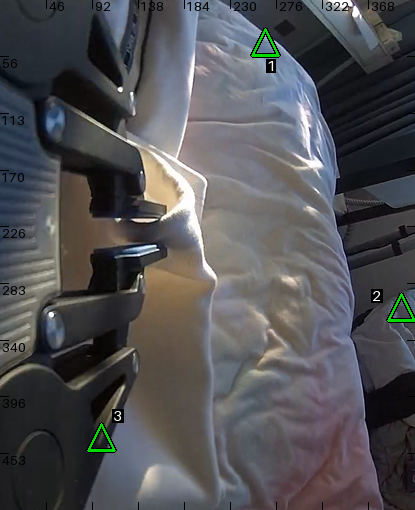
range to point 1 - 57.5 centimeters.
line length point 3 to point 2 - 103.5 centimeters.
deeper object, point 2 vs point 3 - Point 2.
